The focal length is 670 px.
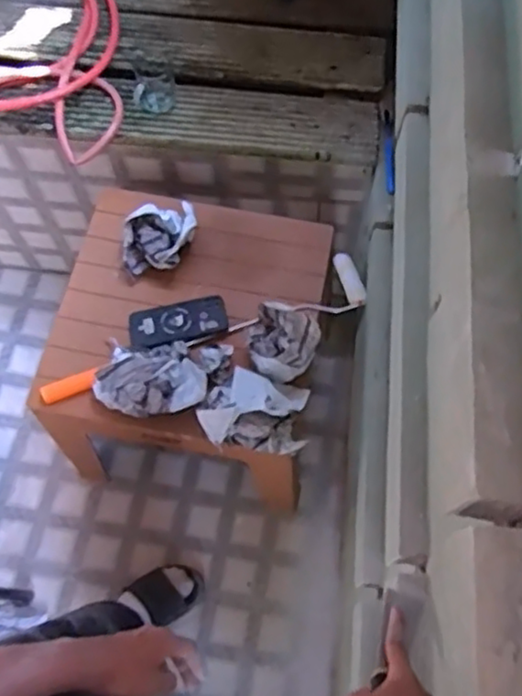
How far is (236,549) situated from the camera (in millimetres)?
1519

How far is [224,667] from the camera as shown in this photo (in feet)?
4.674

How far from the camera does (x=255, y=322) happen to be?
119.3 centimetres

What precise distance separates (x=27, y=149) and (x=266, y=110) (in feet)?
1.565

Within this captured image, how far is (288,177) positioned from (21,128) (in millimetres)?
517

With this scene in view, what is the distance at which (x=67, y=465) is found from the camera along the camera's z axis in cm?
158.8

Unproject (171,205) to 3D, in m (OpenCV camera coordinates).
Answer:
(-0.165, -0.268, 1.277)

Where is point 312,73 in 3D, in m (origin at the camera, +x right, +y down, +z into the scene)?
(0.105, -0.546, 1.330)

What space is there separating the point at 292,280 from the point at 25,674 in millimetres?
837

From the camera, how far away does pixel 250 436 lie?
3.498 feet

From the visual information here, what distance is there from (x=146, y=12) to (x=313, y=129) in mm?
462

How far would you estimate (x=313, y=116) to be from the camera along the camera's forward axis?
130.7cm

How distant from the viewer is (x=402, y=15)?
43.28 inches

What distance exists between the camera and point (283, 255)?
1.265 m

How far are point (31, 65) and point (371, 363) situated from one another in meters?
0.879

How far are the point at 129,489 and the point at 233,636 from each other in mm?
399

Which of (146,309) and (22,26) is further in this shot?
(22,26)

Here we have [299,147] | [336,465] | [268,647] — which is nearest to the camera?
[299,147]

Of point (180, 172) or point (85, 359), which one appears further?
point (180, 172)

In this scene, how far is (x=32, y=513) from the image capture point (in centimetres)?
154.0

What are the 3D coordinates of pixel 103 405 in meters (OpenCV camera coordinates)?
(-0.261, 0.096, 1.141)

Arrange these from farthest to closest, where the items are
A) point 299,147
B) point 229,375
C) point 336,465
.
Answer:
point 336,465 > point 299,147 > point 229,375

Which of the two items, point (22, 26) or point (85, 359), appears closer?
point (85, 359)
